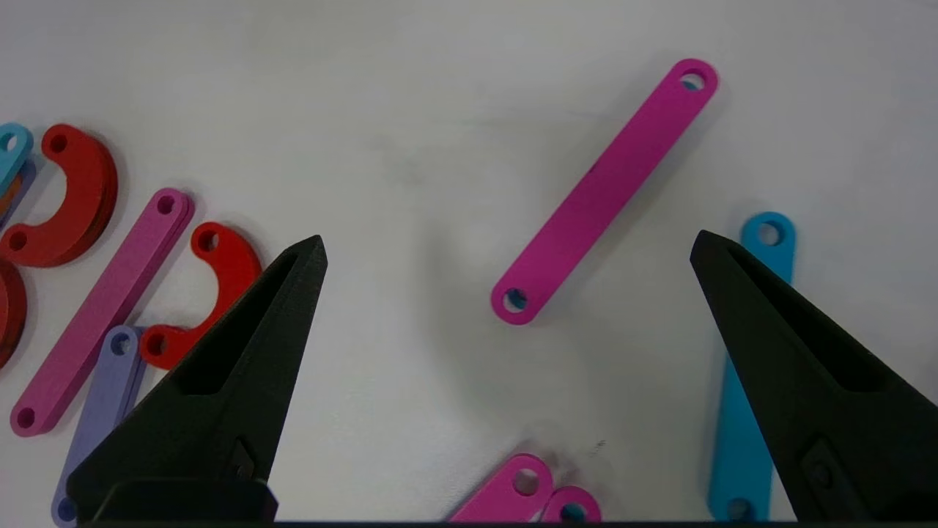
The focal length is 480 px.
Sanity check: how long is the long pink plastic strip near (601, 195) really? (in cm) Around 13.2 cm long.
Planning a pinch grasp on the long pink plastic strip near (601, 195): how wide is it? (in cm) Best guess: 1.9 cm.
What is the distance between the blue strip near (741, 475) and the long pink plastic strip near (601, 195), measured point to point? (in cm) My estimate is 11.4 cm.
